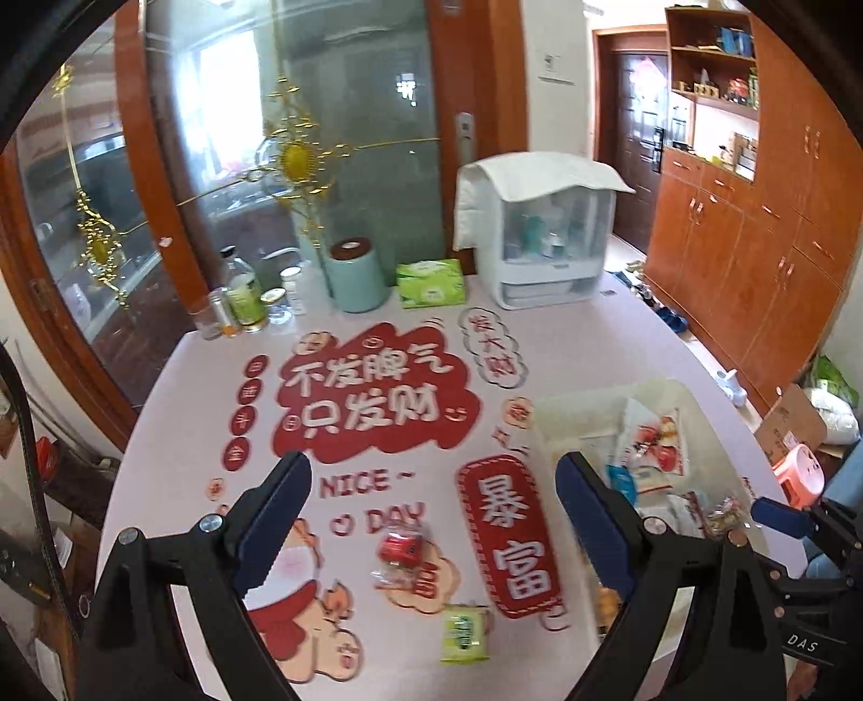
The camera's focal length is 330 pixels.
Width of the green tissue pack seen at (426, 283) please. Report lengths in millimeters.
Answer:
91 mm
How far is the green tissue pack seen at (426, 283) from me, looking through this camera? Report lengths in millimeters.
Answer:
625 mm
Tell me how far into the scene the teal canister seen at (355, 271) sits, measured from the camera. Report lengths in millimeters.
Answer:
603 mm
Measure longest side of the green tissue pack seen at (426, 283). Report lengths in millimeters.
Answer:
128 mm
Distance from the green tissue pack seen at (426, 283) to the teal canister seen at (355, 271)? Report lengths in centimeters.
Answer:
14.0 cm
